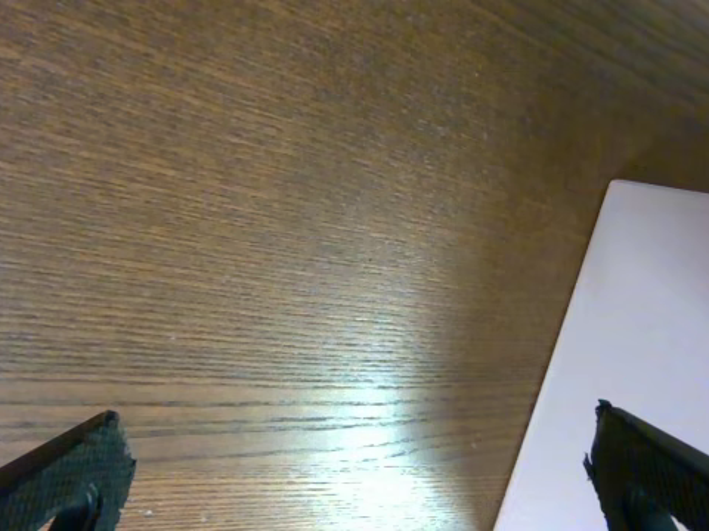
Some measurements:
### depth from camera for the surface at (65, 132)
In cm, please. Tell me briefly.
Somewhere near 12.5 centimeters.

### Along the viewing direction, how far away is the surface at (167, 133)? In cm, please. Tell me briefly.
Roughly 13.4 centimeters.

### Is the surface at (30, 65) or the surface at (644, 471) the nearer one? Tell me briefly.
The surface at (644, 471) is nearer the lens.

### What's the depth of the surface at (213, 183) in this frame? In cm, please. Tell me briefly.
About 14.2 centimeters.

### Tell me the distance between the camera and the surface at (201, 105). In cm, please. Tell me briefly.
It's roughly 13.4 centimeters from the lens.

